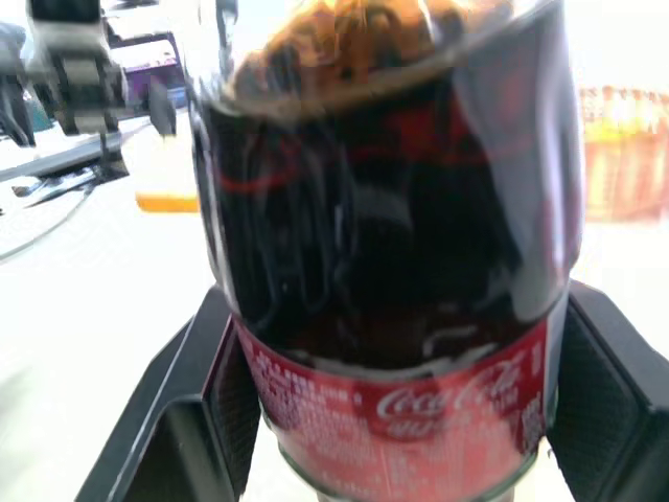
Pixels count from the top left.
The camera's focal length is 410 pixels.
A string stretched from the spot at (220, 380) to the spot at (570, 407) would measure 5.6 cm.
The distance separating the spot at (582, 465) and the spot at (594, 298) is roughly 2.6 cm.
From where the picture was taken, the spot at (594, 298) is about 6.8 cm away.
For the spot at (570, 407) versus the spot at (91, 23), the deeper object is the spot at (91, 23).
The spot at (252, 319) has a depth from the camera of 5.8 cm.
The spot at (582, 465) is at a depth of 6.3 cm.
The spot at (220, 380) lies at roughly 6.1 cm from the camera.
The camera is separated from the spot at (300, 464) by 6.6 cm.
